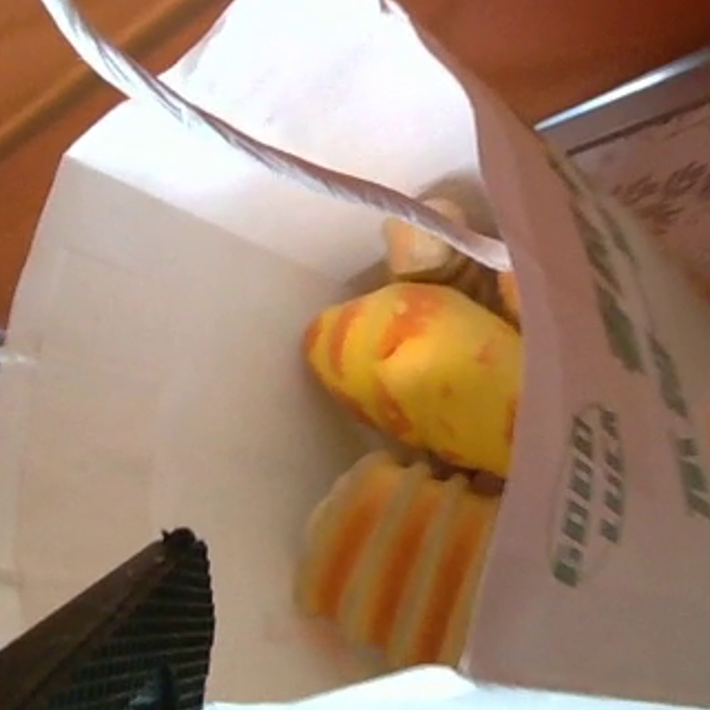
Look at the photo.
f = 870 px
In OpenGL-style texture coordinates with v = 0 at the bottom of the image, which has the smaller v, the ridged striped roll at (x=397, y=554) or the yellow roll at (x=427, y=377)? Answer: the ridged striped roll
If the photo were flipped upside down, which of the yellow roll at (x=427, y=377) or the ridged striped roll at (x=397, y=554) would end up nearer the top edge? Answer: the ridged striped roll
